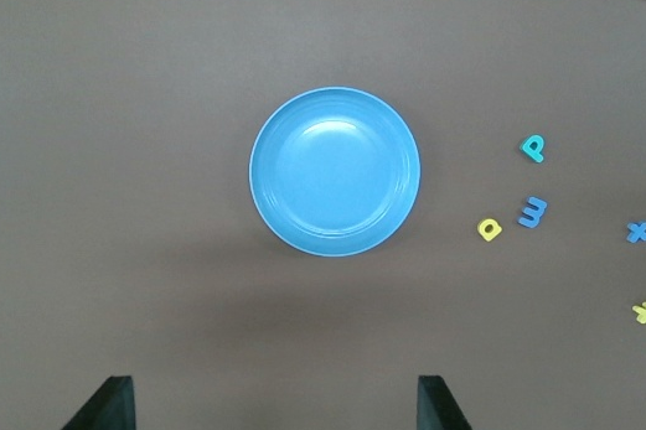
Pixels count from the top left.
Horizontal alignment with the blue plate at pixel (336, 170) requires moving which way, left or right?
right
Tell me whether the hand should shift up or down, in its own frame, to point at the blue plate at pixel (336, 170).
up
